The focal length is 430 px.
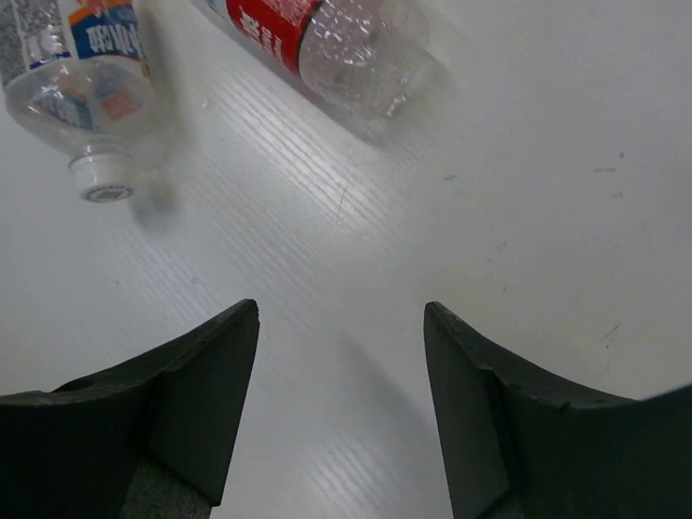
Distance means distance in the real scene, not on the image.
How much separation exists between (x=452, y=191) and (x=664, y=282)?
0.117 meters

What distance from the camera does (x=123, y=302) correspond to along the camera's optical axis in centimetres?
26.0

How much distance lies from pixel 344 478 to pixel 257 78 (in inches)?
9.37

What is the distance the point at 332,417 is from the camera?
0.236 meters

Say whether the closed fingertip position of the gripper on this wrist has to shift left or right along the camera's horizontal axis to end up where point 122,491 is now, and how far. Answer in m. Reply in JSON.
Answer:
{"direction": "left", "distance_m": 0.032}

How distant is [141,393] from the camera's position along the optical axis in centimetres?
7.2

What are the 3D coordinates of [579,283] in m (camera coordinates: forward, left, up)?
(0.221, -0.117, -0.014)

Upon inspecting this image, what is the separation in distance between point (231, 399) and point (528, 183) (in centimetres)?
18.6

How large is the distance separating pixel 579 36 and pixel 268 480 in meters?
0.302

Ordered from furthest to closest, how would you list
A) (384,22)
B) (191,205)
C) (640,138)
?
(191,205) > (640,138) > (384,22)

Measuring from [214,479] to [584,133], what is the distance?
0.233 m

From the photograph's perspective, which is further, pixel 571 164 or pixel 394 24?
pixel 571 164

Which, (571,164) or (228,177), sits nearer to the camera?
(571,164)

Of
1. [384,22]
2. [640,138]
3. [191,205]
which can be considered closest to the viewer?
[384,22]

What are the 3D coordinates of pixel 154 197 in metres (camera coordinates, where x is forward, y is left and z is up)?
(0.262, 0.125, 0.037)

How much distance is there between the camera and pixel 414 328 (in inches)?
9.17

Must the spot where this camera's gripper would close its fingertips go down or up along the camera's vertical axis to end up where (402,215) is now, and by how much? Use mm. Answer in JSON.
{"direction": "up", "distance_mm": 42}

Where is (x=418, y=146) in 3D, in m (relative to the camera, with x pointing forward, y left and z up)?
(0.239, -0.036, 0.062)

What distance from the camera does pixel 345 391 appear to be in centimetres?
23.6

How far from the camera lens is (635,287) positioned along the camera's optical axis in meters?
0.217

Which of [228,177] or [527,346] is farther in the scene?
[228,177]

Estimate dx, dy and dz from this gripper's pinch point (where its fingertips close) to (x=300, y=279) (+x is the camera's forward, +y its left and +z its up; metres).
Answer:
(0.095, 0.026, 0.006)

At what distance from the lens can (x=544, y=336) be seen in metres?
0.222

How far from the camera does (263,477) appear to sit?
0.240 m

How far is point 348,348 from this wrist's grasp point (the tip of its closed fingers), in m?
0.094

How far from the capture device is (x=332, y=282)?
0.792 ft

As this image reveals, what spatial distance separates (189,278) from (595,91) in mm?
252
